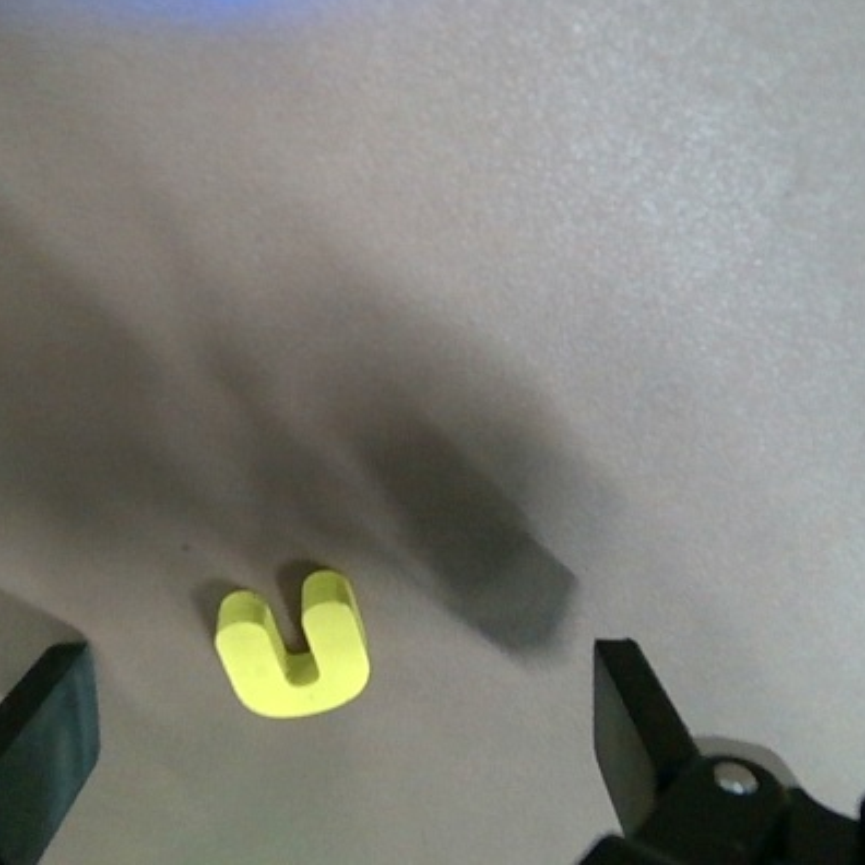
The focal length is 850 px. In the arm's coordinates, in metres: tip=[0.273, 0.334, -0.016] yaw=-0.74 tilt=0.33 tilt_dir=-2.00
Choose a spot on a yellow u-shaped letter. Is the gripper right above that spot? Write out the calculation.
Yellow u-shaped letter: pixel (278, 684)
Spot straight below the gripper: (346, 651)
Offset right in the picture ≈ -0.011 m
Offset up in the picture ≈ 0.013 m, ignoring height (the point only appears below the landing spot because of the viewpoint)
Picture right, in the arm's axes = (cos(yaw), sin(yaw)) = (cos(-0.74), sin(-0.74)) = (0.738, -0.674)
Picture up, in the arm's axes = (-sin(yaw), cos(yaw)) = (0.674, 0.738)
Move = offset right × picture right + offset up × picture up = -0.011 × (0.738, -0.674) + 0.013 × (0.674, 0.738) = (0.001, 0.017) m
Target = tip + move = (0.273, 0.334) + (0.001, 0.017) = (0.274, 0.351) m
Distance to move = √(0.001² + 0.017²) = 0.017 m
Lined up (within 0.02 m)? 0.017 < 0.02, so yes
